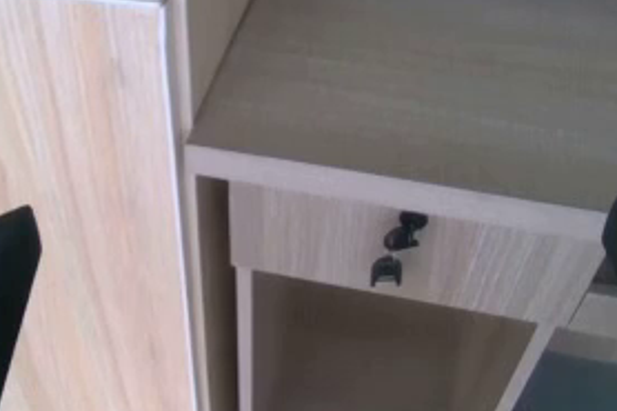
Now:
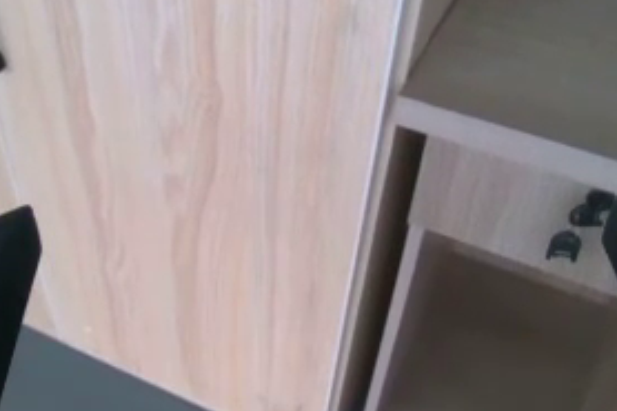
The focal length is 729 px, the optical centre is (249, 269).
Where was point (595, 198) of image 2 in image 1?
[407, 220]
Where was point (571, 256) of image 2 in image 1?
[395, 279]
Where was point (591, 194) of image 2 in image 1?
[402, 217]
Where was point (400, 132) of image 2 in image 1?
[201, 180]
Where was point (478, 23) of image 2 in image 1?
[265, 47]
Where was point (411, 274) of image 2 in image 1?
[250, 312]
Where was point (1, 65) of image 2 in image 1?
out of view
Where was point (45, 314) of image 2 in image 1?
out of view
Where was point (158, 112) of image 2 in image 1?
out of view
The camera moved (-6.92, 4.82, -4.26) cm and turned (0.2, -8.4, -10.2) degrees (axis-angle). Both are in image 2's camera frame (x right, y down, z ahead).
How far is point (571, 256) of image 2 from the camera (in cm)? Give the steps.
In image 1: (395, 279)
Lens distortion: small
Without the rotation = (395, 279) rotated by (-0.2, 8.4, 10.2) degrees = (505, 319)
Shift in x = 505 - 571 = -66 px
Pixels from centre = 505 - 249 = 256 px
Depth = (focal length × move right - pixels from centre × move ahead) / shift = (729 × (-6.92) - 256 × (-4.26)) / (-66) = (-5044.68 - (-1090.56)) / (-66) = -3954.12 / (-66) = 59.9 cm
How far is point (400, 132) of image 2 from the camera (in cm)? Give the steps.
In image 1: (201, 180)
Lens distortion: small
Without the rotation = (201, 180) rotated by (-0.2, 8.4, 10.2) degrees = (324, 185)
Shift in x = 324 - 400 = -76 px
Pixels from centre = 324 - 249 = 75 px
Depth = (focal length × move right - pixels from centre × move ahead) / shift = (729 × (-6.92) - 75 × (-4.26)) / (-76) = (-5044.68 - (-319.5)) / (-76) = -4725.18 / (-76) = 62.2 cm
